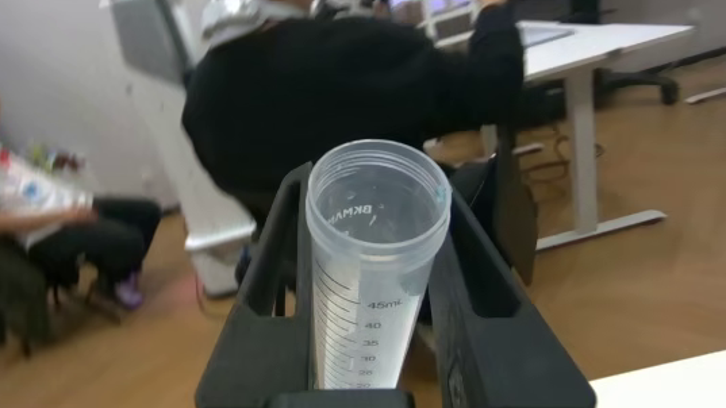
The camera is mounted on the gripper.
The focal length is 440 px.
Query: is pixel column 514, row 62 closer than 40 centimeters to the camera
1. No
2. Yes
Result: 1
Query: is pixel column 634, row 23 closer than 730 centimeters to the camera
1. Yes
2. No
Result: 1
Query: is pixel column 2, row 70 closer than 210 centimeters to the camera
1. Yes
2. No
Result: 2
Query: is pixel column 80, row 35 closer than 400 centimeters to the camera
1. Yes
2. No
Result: 1
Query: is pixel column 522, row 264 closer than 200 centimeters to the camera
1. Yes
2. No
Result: 1
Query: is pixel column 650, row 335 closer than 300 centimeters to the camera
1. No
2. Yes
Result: 2
